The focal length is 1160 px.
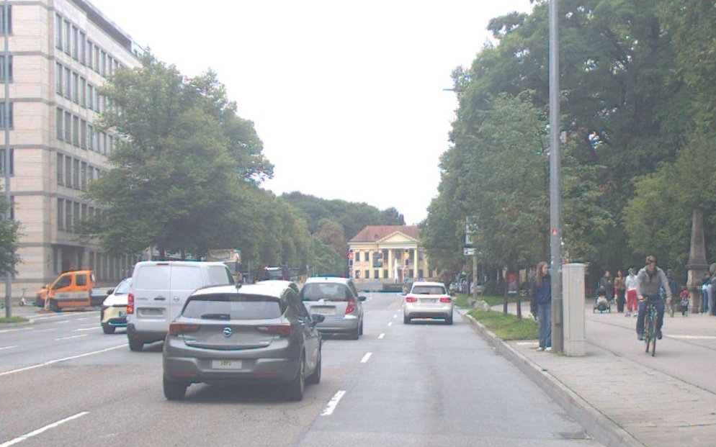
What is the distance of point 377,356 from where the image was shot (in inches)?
898

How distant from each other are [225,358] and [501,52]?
54.2 metres

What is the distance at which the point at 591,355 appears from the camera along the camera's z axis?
20359 millimetres

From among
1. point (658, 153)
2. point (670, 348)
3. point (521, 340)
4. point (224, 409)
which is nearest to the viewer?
point (224, 409)

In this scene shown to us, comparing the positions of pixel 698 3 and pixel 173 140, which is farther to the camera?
pixel 173 140

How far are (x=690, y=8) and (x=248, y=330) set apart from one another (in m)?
7.41

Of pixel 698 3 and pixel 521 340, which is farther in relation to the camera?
pixel 521 340

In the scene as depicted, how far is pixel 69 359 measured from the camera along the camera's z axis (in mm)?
21491

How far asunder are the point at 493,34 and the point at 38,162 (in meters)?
32.2

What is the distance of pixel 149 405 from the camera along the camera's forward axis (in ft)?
45.3

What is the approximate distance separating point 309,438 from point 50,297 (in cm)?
5926

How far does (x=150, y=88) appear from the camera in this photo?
8133 centimetres

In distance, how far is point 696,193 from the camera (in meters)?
47.7

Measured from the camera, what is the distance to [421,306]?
4062 cm

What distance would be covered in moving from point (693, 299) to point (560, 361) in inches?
1175

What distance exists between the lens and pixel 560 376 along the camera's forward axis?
16416 millimetres

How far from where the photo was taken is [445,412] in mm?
13629

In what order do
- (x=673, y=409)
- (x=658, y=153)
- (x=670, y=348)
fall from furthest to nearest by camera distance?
(x=658, y=153), (x=670, y=348), (x=673, y=409)

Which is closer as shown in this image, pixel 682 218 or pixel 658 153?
pixel 682 218

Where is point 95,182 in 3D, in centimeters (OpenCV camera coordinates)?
(-1742, -258, 7933)

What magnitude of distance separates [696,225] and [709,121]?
4144 centimetres

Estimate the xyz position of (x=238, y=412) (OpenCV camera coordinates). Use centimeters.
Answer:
(-136, 206, 1332)

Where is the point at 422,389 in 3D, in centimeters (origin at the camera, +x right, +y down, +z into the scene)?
(90, 222, 1624)
